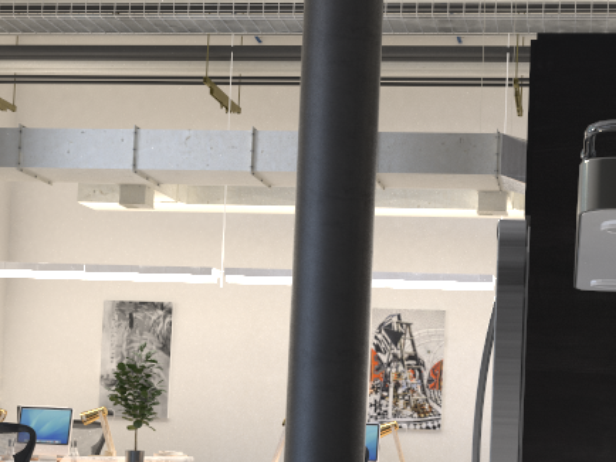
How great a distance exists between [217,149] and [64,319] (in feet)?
15.1

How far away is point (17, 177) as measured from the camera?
10.0 m

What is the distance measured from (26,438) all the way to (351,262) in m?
3.53

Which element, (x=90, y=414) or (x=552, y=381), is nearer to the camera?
(x=552, y=381)

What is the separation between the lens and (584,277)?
5.38 feet

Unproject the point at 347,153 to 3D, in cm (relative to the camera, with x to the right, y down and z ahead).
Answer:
(25, -49, 818)

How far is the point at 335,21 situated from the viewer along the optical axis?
8.29 m

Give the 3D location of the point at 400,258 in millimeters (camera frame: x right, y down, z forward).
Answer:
(929, 277, 12572)

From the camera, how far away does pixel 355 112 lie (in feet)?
27.0

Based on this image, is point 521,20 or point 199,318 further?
point 199,318

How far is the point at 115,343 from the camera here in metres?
13.0

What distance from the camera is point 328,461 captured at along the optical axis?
7896mm

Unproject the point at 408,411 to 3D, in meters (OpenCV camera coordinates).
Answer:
(0.98, 1.78, 12.29)

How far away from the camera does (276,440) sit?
41.2 feet

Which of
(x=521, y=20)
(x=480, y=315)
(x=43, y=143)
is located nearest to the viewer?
(x=43, y=143)

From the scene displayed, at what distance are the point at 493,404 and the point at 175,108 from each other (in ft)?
35.5

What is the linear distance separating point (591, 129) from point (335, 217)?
698 cm

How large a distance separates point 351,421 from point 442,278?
3047mm

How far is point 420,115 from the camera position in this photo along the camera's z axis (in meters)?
12.7

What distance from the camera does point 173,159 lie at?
932 centimetres

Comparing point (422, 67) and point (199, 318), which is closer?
point (422, 67)

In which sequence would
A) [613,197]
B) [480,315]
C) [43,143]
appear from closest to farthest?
[613,197] → [43,143] → [480,315]

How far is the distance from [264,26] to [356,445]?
4.52 metres
